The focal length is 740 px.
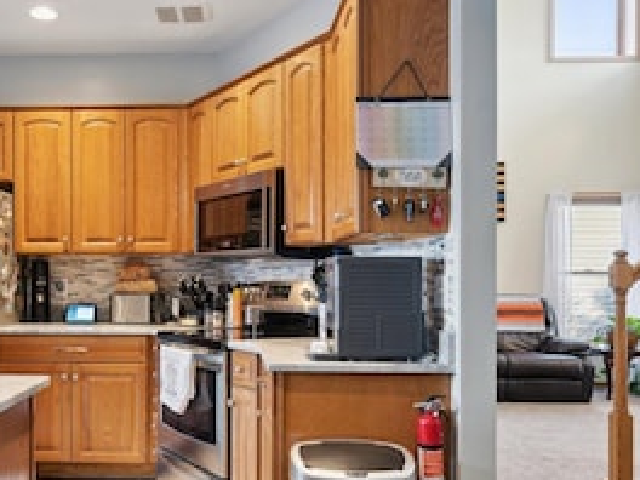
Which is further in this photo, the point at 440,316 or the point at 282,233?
the point at 282,233

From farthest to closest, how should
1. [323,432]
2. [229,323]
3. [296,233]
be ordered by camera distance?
[229,323]
[296,233]
[323,432]

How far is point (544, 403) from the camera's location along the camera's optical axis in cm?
780

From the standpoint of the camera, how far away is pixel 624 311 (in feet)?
12.8

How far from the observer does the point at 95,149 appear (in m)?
4.81

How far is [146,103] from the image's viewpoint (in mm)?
4974

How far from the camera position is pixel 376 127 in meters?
2.87

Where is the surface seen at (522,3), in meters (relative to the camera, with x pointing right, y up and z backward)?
(2.28, 2.75, -9.43)

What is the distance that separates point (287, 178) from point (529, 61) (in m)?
6.39

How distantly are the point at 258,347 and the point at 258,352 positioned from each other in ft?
0.24

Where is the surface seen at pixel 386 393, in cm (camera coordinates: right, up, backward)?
(23, -58, -281)

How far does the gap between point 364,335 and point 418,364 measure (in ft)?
0.73

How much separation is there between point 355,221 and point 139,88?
265 cm

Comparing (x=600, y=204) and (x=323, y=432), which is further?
(x=600, y=204)

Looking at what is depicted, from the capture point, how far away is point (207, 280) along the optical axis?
5.08m

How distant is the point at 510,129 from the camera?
9285mm

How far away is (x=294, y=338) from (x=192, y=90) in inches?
82.6

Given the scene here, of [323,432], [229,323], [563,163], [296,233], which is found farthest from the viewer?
[563,163]

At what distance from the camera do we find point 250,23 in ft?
15.1

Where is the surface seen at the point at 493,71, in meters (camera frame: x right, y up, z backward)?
(0.57, 0.57, -2.73)

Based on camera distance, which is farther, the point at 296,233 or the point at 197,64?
the point at 197,64

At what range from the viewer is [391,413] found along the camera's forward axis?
281cm

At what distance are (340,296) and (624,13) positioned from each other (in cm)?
794
